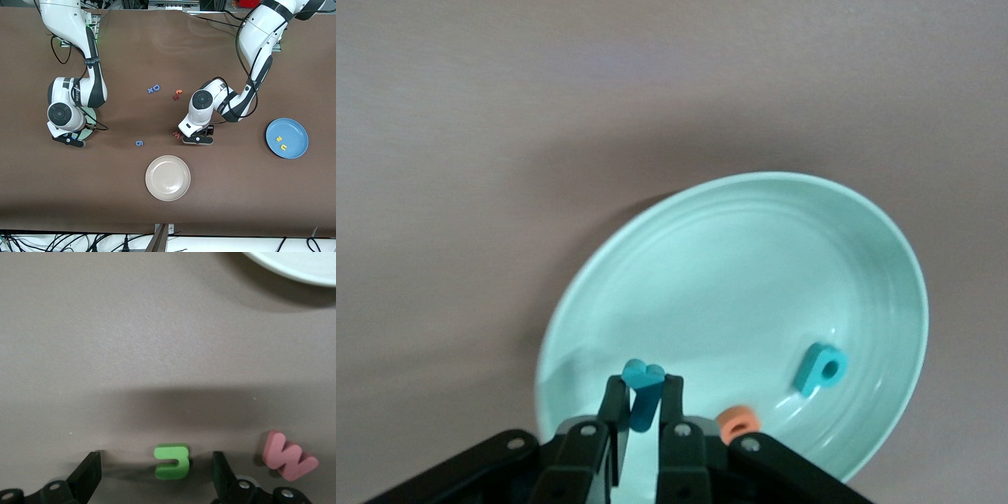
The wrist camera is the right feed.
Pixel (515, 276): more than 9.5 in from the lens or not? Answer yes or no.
No
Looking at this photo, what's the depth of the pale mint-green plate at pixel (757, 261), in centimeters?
~20 cm
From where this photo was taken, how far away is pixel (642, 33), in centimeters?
~17 cm
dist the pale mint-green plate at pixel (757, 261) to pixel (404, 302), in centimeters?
~16 cm
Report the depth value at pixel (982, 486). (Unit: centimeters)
~30 cm
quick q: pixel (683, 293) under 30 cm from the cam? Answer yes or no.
Yes
